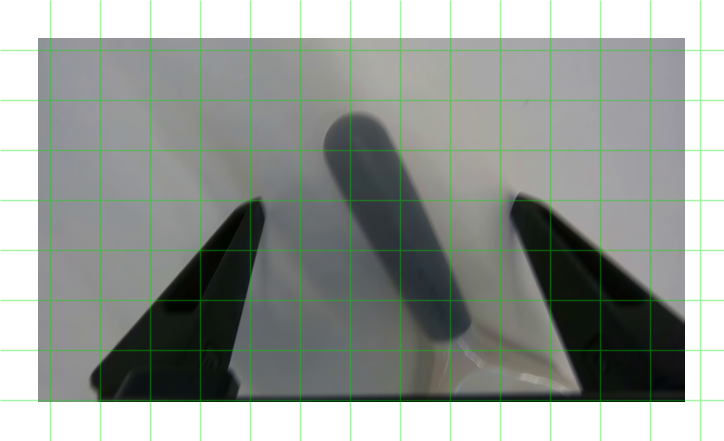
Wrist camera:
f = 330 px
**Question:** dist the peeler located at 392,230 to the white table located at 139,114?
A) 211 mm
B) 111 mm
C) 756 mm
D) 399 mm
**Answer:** B

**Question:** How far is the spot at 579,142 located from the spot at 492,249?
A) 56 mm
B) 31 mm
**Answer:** A

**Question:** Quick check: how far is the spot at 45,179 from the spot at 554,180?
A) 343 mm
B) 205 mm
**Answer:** B

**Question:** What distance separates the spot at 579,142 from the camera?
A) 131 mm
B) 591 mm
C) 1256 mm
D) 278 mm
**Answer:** A

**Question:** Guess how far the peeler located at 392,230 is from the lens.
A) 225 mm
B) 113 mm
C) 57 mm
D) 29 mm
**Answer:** B

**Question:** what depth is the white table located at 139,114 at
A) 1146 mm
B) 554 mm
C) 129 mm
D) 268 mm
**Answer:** C

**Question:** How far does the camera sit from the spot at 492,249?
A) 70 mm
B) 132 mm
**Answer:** B

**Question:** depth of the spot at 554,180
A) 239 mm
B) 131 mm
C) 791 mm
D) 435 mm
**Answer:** B

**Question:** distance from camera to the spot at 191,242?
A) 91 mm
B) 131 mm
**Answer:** B

